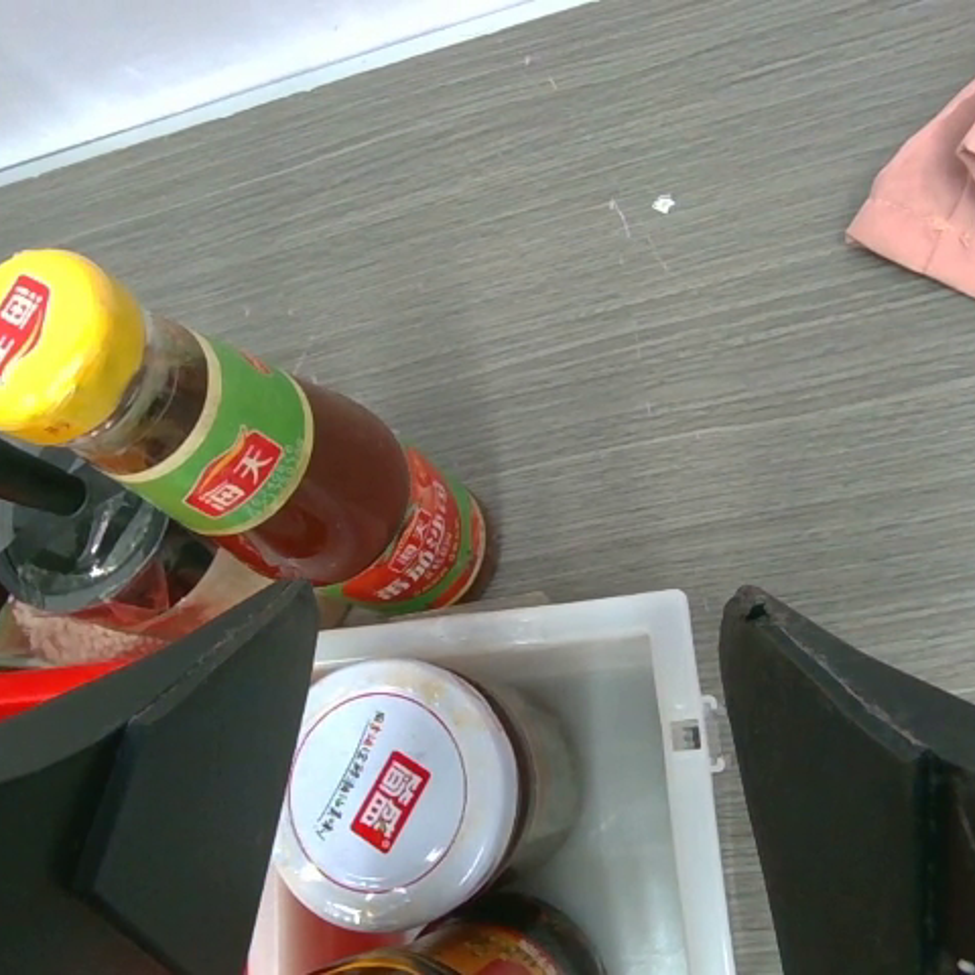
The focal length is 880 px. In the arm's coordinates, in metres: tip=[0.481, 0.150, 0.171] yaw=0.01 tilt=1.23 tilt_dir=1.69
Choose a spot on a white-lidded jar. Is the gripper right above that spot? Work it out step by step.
White-lidded jar: pixel (433, 787)
Going straight down, the gripper lands at: (644, 700)
Gap right in the picture ~ -0.035 m
Gap up in the picture ~ -0.028 m
Picture right, in the arm's axes = (cos(yaw), sin(yaw)) = (cos(0.01), sin(0.01)) = (1.000, 0.010)
Picture up, in the arm's axes = (-sin(yaw), cos(yaw)) = (-0.010, 1.000)
Move = gap right * picture right + gap up * picture up = -0.035 * (1.000, 0.010) + (-0.028) * (-0.010, 1.000) = (-0.035, -0.028) m
New position = tip + move = (0.481, 0.150) + (-0.035, -0.028) = (0.446, 0.122) m
Length of the move = sqrt((-0.035)**2 + (-0.028)**2) = 0.045 m
Lined up (within 0.02 m)? 0.045 >= 0.02, so no
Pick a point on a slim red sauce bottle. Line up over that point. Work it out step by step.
Slim red sauce bottle: pixel (271, 466)
Going straight down, the gripper lands at: (644, 700)
Gap right in the picture ~ -0.059 m
Gap up in the picture ~ 0.038 m
Picture right, in the arm's axes = (cos(yaw), sin(yaw)) = (cos(0.01), sin(0.01)) = (1.000, 0.010)
Picture up, in the arm's axes = (-sin(yaw), cos(yaw)) = (-0.010, 1.000)
Move = gap right * picture right + gap up * picture up = -0.059 * (1.000, 0.010) + 0.038 * (-0.010, 1.000) = (-0.059, 0.037) m
New position = tip + move = (0.481, 0.150) + (-0.059, 0.037) = (0.422, 0.187) m
Length of the move = sqrt((-0.059)**2 + 0.037**2) = 0.070 m
Lined up before the move (within 0.02 m)? 0.070 >= 0.02, so no
